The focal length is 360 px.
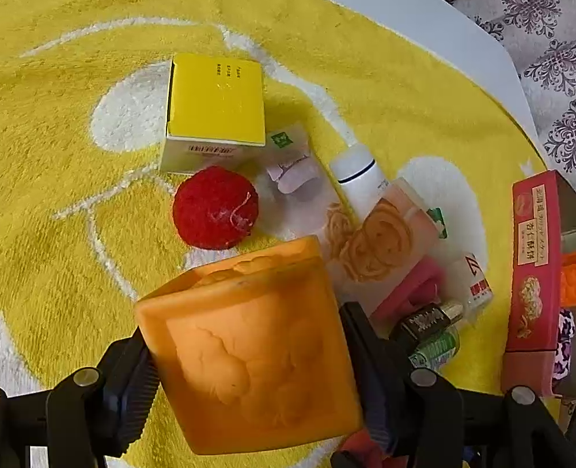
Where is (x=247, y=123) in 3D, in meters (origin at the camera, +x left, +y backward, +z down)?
(0.017, -0.149, -0.048)

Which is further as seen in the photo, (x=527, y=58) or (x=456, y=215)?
(x=527, y=58)

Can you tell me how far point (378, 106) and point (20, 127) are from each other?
0.842 ft

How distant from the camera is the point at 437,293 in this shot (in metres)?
0.23

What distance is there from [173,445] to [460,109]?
388 mm

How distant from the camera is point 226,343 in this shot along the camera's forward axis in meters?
0.09

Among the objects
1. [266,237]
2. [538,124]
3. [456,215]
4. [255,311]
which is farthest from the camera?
[538,124]

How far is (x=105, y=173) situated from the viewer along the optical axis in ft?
0.54

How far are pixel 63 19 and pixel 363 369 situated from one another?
25.1cm

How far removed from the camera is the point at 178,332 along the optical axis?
0.09 metres

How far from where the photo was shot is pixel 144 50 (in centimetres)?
18.6

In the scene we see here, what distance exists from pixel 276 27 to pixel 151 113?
12.8cm

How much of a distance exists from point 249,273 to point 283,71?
0.19 metres

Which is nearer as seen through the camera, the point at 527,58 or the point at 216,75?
the point at 216,75

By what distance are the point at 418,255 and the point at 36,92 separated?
0.24 meters

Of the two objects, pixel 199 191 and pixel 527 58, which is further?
pixel 527 58

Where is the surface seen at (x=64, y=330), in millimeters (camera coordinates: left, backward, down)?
(106, -141, 48)

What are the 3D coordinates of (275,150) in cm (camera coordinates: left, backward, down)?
(0.7, -20.6, -4.9)

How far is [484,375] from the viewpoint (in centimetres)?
27.1

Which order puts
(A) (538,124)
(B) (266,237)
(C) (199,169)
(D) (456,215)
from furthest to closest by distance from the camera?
(A) (538,124) → (D) (456,215) → (B) (266,237) → (C) (199,169)

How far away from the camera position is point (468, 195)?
306mm

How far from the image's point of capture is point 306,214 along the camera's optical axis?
0.680 ft

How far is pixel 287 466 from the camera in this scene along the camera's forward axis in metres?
0.18
